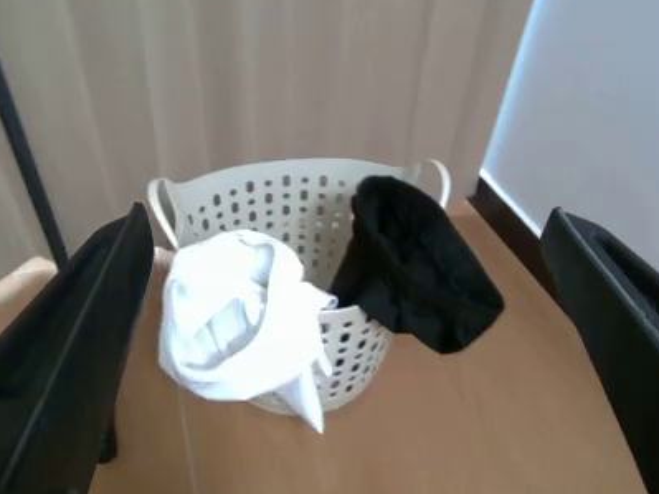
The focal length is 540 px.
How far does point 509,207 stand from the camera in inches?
51.58

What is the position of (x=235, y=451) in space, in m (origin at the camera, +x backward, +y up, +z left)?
(-0.894, -0.343, 0.158)

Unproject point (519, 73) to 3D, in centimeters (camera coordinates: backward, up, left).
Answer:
(-121.1, 38.3, -41.8)

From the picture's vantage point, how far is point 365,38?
1.07 meters

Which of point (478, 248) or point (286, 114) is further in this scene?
point (478, 248)

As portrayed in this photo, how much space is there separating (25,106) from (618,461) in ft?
3.89

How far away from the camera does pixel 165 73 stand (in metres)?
0.97

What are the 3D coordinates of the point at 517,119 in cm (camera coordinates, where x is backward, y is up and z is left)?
(-124.4, 28.9, -42.6)

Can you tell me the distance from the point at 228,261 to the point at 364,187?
0.22 meters

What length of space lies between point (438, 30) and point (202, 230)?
0.62m

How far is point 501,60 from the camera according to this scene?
119.2 cm

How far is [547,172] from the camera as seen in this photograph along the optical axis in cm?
117.7

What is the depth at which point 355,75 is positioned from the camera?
1.11 meters

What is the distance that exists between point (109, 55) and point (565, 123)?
88.2 centimetres

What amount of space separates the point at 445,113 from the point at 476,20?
8.25 inches

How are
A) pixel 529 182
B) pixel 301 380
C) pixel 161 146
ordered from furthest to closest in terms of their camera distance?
pixel 529 182 → pixel 161 146 → pixel 301 380

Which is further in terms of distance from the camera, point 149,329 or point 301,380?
point 149,329

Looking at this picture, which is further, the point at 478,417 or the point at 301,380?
the point at 478,417

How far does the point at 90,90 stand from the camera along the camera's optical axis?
993 mm

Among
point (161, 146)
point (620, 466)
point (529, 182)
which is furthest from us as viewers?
point (529, 182)

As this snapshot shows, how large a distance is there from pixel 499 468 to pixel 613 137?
0.62 meters

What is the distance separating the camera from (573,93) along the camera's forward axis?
3.506 ft

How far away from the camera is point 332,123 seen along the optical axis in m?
1.18
